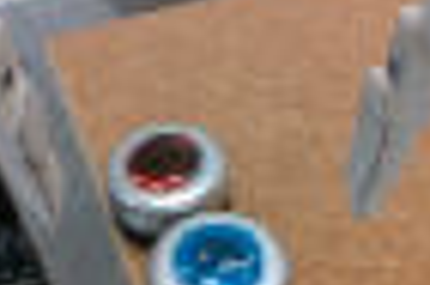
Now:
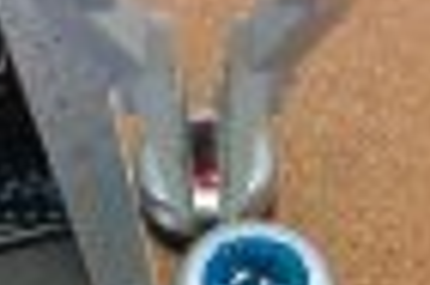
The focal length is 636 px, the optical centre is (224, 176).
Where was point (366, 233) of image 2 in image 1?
[313, 220]
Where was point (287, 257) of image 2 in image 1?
[243, 236]
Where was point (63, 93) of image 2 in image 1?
[30, 146]
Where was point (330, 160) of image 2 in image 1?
[277, 163]
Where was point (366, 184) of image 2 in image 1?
[310, 180]
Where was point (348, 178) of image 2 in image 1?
[294, 177]
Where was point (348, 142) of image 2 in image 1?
[292, 146]
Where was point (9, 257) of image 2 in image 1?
out of view
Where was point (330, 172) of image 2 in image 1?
[278, 173]
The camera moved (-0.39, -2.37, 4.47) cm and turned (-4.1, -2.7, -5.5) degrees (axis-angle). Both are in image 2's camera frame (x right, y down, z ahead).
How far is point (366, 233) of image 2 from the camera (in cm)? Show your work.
Same point in image 1: (313, 220)
Lens distortion: small
Without the rotation = (313, 220) rotated by (4.1, 2.7, 5.5) degrees = (341, 184)
Shift in y = 184 - 233 = -49 px
Pixels from centre = 184 - 176 = 8 px
Depth = (focal length * move down - pixels from centre * move ahead) / shift = (636 * (-2.37) - 8 * 4.47) / (-49) = (-1507.32 - 35.76) / (-49) = -1543.08 / (-49) = 31.5 cm
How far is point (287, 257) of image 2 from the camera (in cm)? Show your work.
Same point in image 1: (243, 236)
Lens distortion: small
Without the rotation = (243, 236) rotated by (4.1, 2.7, 5.5) degrees = (269, 193)
Shift in y = 193 - 257 = -64 px
Pixels from centre = 193 - 176 = 17 px
Depth = (focal length * move down - pixels from centre * move ahead) / shift = (636 * (-2.37) - 17 * 4.47) / (-64) = (-1507.32 - 75.99) / (-64) = -1583.31 / (-64) = 24.7 cm
